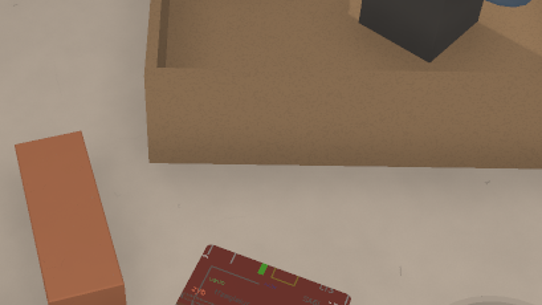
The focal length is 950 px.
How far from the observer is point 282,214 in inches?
22.12

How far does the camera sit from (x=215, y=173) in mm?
579

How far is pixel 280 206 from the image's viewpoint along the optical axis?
1.856 ft

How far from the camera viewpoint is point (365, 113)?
0.55 metres

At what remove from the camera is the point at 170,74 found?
0.53 meters
